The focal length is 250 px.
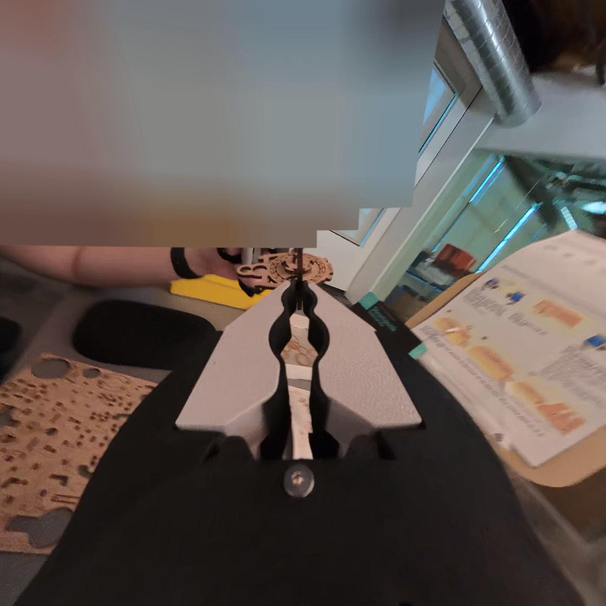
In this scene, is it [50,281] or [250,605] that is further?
[50,281]

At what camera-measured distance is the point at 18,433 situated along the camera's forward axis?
0.223 m

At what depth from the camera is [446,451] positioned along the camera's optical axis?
0.192 feet

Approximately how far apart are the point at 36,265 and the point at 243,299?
0.322 metres

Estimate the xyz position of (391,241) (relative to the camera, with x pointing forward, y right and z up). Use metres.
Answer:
(3.553, 1.237, 0.853)

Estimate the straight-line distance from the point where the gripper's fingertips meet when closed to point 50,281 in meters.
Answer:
1.708

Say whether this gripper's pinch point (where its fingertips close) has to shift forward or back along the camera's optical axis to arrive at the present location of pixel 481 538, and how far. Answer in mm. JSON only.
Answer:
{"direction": "back", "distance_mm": 110}

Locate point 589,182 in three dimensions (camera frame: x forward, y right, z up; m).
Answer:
(3.080, 3.466, 1.455)

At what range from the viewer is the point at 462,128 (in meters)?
3.071

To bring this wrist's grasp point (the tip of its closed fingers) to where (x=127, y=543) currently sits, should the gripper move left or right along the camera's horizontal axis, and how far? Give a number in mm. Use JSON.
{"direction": "left", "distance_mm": 28}

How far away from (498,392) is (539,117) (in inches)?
140.81

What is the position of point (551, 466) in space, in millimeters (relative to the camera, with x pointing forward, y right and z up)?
(347, 339, -223)

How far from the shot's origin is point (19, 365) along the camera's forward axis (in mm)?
268

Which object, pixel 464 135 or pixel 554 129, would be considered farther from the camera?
pixel 464 135

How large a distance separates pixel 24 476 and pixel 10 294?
1409mm

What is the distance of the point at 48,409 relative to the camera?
24.8 cm

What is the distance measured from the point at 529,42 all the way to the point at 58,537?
4462 millimetres

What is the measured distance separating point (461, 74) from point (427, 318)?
3761 mm

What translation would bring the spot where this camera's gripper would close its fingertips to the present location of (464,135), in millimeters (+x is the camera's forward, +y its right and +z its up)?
(2885, 1927, 1988)

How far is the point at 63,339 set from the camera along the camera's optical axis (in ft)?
1.039

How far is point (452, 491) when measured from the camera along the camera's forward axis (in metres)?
0.052

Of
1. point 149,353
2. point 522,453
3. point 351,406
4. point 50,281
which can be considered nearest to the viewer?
point 351,406

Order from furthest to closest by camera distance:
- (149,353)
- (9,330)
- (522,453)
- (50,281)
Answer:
(50,281), (9,330), (522,453), (149,353)

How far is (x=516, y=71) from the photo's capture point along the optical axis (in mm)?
2287

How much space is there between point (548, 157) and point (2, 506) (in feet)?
12.436

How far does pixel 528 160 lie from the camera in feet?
10.069
